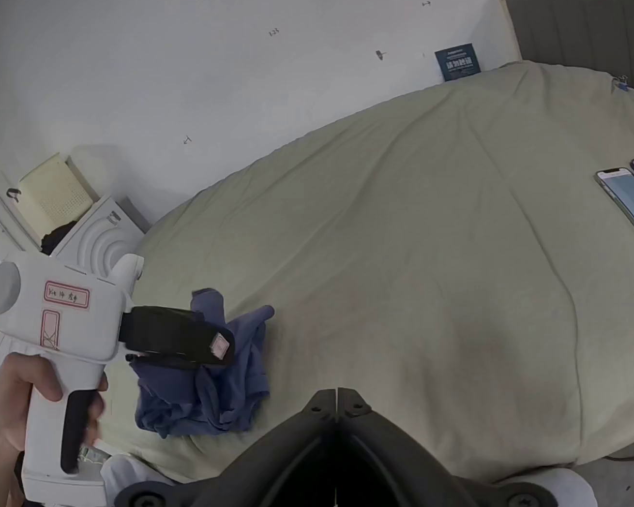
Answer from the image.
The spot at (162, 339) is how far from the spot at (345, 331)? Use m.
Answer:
0.185 m
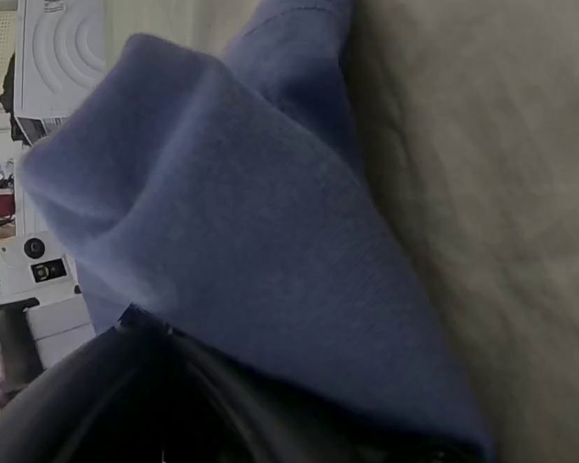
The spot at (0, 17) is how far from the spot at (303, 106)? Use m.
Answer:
1.846 m
